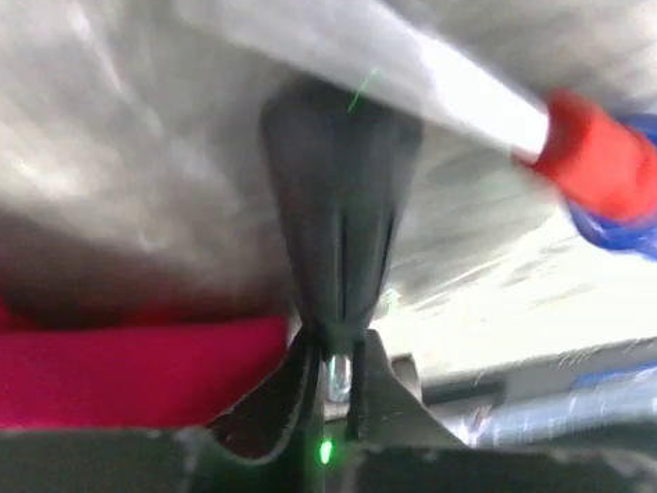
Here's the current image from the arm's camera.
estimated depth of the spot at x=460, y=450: 3 centimetres
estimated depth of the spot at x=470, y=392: 28 centimetres
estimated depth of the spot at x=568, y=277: 15 centimetres
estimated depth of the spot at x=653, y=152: 8 centimetres
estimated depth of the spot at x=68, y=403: 9 centimetres
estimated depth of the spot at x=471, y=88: 7 centimetres
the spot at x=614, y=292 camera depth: 17 centimetres
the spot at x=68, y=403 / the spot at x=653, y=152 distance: 10 centimetres
